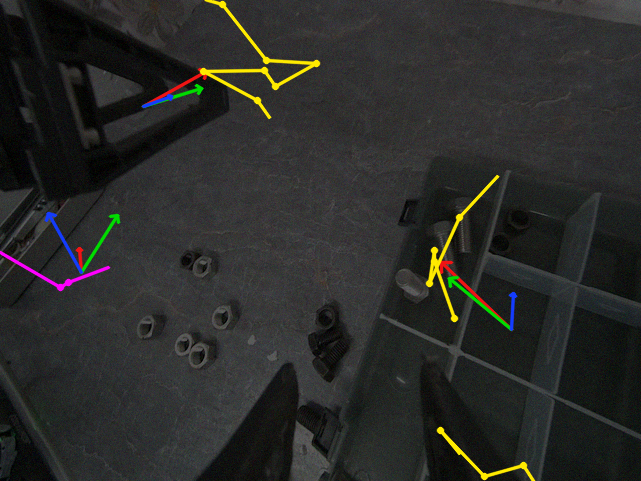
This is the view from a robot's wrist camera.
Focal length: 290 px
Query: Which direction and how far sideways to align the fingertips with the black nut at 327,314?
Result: Left 0.027 meters
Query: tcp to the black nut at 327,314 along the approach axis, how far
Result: 0.160 meters
